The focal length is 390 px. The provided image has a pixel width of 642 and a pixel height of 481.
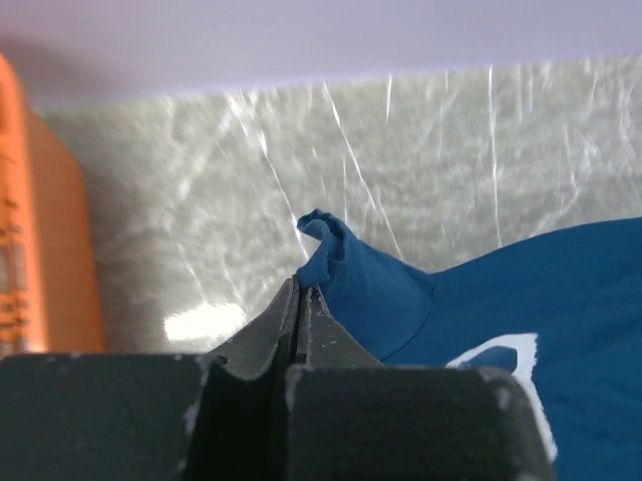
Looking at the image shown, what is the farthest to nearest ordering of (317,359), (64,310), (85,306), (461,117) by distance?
(461,117)
(85,306)
(64,310)
(317,359)

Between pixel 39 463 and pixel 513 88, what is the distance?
63.8cm

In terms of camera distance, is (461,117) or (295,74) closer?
(295,74)

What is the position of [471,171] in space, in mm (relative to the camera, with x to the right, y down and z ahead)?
(198, -93, 508)

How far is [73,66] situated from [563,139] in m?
0.61

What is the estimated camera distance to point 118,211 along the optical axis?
43.1 cm

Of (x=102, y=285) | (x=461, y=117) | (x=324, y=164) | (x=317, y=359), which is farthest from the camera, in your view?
(x=461, y=117)

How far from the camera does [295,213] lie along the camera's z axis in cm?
46.1

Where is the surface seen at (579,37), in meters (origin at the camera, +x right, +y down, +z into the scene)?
(0.356, -0.282, 0.532)

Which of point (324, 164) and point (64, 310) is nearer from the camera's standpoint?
point (64, 310)

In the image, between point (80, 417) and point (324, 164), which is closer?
point (80, 417)

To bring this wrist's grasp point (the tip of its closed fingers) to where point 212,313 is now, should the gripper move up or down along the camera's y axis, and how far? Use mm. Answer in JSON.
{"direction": "down", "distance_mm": 58}

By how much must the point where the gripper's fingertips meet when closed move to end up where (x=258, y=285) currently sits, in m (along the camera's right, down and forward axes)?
(-0.062, 0.029, 0.288)

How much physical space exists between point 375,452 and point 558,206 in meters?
0.58

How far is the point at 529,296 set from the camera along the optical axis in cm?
40.1

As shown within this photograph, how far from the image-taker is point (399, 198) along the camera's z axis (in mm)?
484

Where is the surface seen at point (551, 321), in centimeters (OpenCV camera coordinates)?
(24.4, 8.2, 41.0)

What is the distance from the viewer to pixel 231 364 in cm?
7.2

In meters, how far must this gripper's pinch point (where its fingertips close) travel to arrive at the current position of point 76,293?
0.27

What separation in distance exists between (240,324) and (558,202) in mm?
437

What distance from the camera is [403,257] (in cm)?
47.0

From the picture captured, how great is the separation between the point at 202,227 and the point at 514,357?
1.189ft

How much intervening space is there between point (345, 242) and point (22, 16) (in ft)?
1.19

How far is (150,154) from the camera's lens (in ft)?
1.48

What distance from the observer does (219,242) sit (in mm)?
441

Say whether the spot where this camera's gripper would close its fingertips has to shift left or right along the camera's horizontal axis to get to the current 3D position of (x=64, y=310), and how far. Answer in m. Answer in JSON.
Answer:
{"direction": "left", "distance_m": 0.186}

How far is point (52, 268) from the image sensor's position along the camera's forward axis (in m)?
0.28
